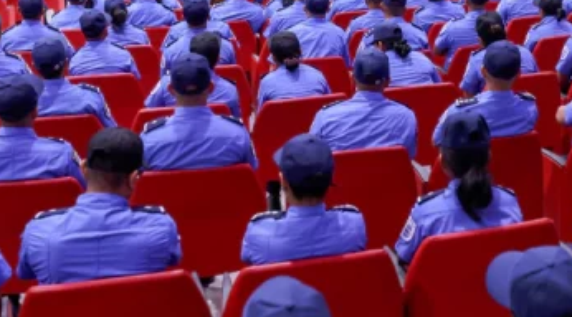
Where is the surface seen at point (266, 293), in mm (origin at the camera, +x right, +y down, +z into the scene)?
(-34, 267, 1947)

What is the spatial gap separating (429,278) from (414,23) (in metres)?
5.81

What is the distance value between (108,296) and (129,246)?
1.67ft

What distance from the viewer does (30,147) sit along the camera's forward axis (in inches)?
168

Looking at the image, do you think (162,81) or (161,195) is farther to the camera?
(162,81)

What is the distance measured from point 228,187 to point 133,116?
246 cm

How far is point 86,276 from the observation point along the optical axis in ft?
10.7

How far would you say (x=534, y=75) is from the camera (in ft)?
18.1

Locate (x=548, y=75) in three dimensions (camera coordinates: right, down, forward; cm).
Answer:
(157, -50, 556)

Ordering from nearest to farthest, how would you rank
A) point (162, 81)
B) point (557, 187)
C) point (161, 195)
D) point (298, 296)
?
point (298, 296) < point (161, 195) < point (557, 187) < point (162, 81)

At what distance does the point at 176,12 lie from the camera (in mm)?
9585

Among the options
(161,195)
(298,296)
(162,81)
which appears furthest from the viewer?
(162,81)

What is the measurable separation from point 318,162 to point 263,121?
211 cm

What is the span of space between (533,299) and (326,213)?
1299mm

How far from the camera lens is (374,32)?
235 inches

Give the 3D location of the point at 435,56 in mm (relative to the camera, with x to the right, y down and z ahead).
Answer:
(1191, -810, 7506)

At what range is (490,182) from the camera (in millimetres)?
3300

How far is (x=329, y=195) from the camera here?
4185 millimetres

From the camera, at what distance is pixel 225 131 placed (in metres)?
4.38

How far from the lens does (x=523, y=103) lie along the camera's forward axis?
4763 millimetres

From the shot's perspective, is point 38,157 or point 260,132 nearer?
point 38,157

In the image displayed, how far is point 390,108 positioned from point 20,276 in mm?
2017

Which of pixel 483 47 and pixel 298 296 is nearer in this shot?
pixel 298 296
